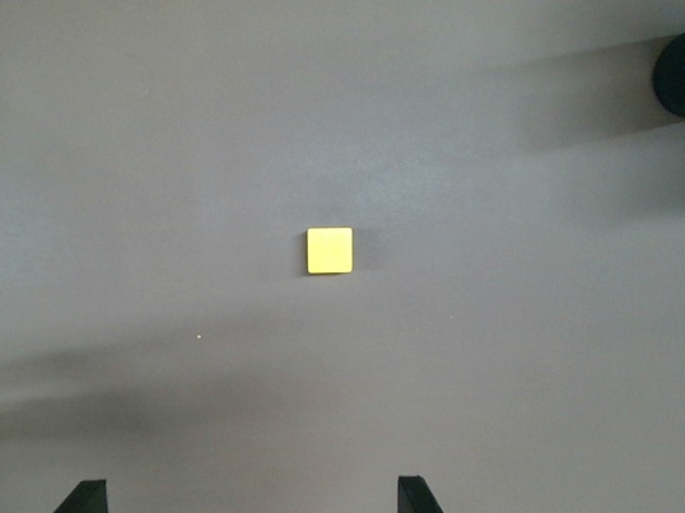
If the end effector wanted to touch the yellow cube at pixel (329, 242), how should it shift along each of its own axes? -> It's 2.5 inches right, 3.4 inches up and 15.9 inches forward in the gripper's frame.
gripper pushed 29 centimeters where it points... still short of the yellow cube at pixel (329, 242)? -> yes
